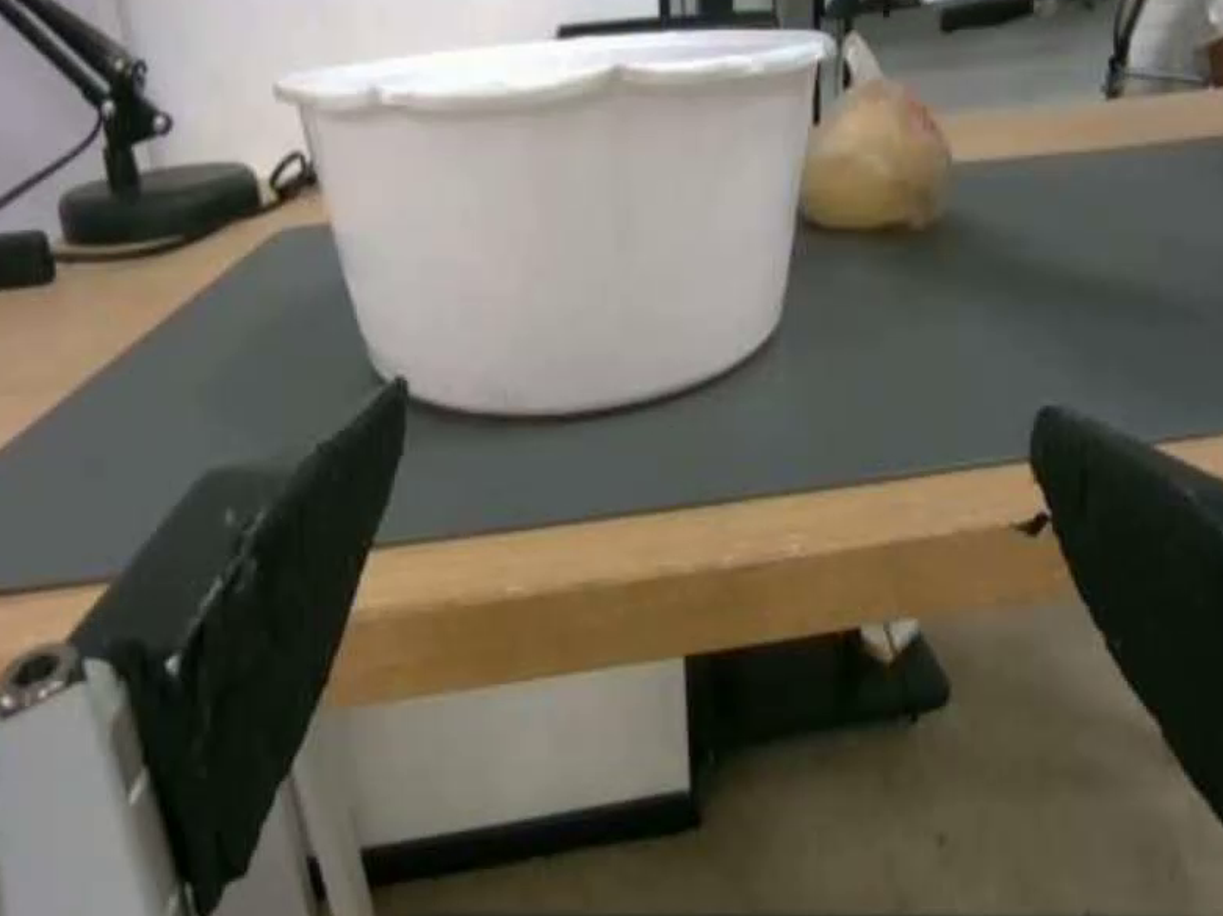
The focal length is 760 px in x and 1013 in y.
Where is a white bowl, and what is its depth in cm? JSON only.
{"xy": [561, 216], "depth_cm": 25.5}
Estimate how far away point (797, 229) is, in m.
0.482
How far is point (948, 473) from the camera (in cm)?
25.7
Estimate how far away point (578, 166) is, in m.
0.249
